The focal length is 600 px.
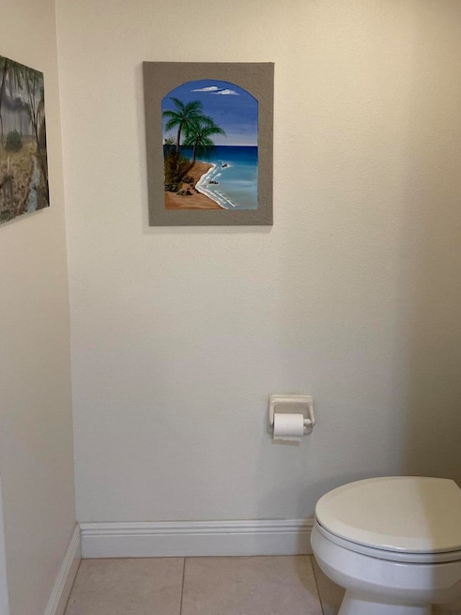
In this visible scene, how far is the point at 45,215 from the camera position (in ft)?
5.90

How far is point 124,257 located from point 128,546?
1.09 m

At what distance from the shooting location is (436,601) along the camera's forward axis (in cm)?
161

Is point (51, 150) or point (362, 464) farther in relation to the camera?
point (362, 464)

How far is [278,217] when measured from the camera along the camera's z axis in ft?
6.63

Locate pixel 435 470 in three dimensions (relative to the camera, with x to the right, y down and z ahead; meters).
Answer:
(0.76, 0.61, 2.25)

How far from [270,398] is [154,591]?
77 centimetres

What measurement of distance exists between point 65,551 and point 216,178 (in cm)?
136

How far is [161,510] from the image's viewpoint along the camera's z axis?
2.28 m

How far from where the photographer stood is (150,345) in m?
2.13

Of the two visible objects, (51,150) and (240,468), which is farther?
(240,468)

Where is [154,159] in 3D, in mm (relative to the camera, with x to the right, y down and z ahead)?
(-251, -490, 1956)

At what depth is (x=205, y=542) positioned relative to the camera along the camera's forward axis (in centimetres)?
229

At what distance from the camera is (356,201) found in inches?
79.3

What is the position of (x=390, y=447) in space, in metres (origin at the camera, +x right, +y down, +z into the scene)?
(0.59, 0.52, 2.23)

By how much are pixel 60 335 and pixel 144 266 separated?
358 millimetres

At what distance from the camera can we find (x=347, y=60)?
74.8 inches

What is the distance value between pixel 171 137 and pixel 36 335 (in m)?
0.76

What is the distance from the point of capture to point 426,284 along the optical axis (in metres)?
2.09

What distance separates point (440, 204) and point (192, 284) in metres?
0.90
